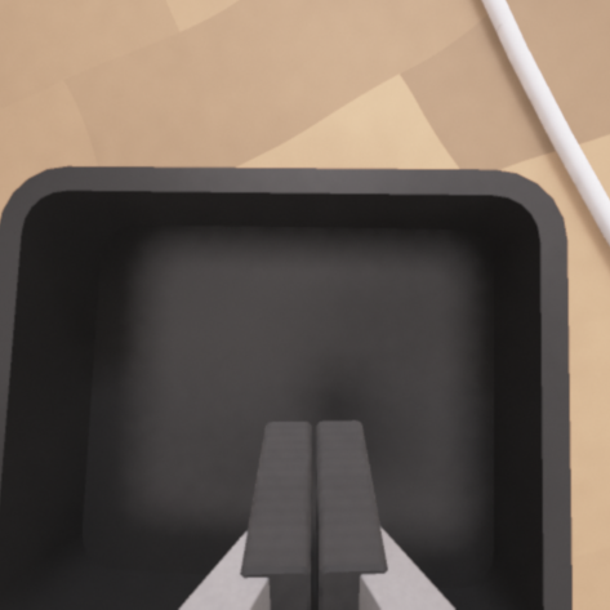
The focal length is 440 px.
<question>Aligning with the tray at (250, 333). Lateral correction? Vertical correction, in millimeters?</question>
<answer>left 18, up 8</answer>
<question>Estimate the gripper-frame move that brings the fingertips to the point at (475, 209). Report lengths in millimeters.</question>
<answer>right 38, up 44, forward 35</answer>
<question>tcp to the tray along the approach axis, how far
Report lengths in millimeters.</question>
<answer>47</answer>
